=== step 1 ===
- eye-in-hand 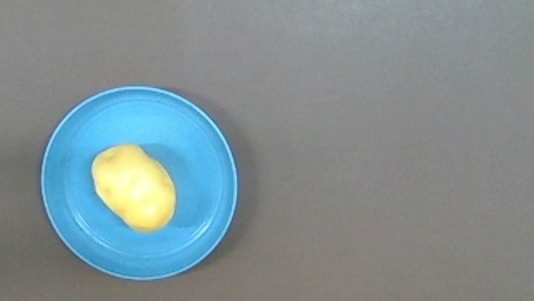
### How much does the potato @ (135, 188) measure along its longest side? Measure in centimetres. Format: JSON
{"result_cm": 9.1}

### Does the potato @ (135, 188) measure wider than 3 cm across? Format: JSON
{"result": true}

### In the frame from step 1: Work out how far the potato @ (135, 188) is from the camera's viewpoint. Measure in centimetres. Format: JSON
{"result_cm": 57.6}

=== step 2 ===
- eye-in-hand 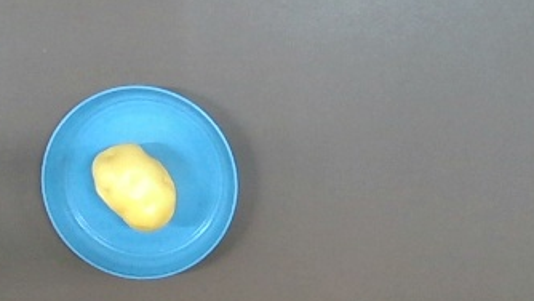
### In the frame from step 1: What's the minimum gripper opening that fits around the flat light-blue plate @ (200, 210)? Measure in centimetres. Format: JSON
{"result_cm": 19.9}

